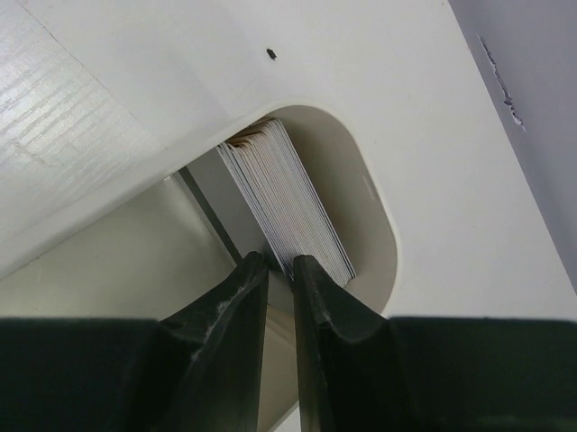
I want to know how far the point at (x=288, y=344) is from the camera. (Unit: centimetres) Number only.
16.1

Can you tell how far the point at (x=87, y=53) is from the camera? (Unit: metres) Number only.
0.154

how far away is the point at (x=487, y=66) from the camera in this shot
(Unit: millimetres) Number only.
307

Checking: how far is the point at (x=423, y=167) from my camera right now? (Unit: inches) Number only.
10.9

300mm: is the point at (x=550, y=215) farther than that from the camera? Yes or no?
Yes

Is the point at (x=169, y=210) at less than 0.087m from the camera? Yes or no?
No

